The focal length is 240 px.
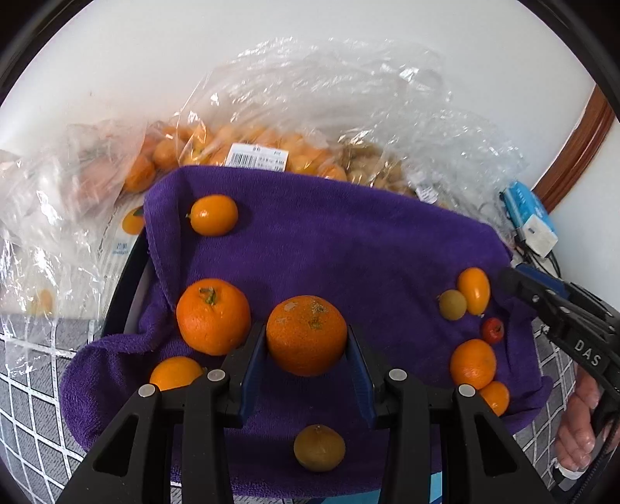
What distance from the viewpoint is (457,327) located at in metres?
0.168

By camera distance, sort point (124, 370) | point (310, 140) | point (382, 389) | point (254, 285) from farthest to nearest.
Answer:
point (310, 140) → point (254, 285) → point (124, 370) → point (382, 389)

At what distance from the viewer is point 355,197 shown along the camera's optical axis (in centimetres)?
18.8

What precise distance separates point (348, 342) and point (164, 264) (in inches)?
4.68

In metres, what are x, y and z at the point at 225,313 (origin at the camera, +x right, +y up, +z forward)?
(-0.040, -0.022, 0.113)

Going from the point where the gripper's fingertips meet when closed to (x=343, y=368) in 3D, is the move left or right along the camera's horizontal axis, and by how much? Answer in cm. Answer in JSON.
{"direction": "right", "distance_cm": 2.3}

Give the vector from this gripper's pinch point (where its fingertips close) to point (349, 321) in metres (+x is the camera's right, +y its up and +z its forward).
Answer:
(0.029, 0.000, 0.026)

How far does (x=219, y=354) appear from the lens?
0.116 m

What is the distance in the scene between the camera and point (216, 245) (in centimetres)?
16.8

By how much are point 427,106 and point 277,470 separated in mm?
365

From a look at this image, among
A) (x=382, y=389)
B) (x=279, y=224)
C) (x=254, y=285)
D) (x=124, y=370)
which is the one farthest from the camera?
(x=279, y=224)

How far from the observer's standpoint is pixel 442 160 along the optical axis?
23.2 cm

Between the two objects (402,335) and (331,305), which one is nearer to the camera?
(331,305)

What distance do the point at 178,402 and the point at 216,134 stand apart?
222 millimetres

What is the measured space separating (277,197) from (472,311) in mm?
192

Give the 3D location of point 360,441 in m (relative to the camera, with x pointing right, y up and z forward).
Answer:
(0.033, -0.104, 0.115)

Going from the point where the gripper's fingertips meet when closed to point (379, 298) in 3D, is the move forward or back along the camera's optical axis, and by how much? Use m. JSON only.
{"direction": "forward", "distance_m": 0.040}

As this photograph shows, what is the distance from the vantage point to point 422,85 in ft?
0.650

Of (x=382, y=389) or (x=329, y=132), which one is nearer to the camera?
(x=382, y=389)

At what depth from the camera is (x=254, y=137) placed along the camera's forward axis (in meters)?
0.198

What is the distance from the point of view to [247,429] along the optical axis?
10.9 cm

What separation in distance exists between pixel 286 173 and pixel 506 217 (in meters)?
0.382

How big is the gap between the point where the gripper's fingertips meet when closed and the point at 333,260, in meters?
0.068

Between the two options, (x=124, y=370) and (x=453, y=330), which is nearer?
(x=124, y=370)

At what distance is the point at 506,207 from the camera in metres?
0.321

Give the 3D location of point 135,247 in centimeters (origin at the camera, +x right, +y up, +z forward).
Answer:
(-10.7, 1.4, 12.2)

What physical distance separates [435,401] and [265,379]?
9.4 centimetres
